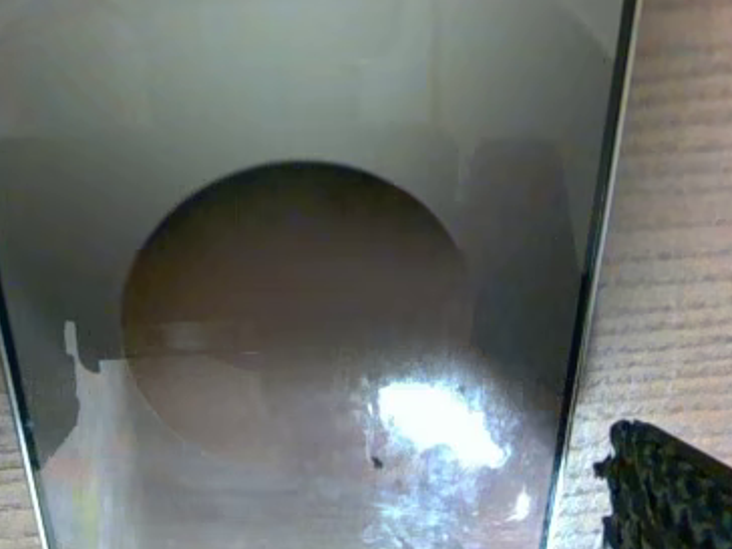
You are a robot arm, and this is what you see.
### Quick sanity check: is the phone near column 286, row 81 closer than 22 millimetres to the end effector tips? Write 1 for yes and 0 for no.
0

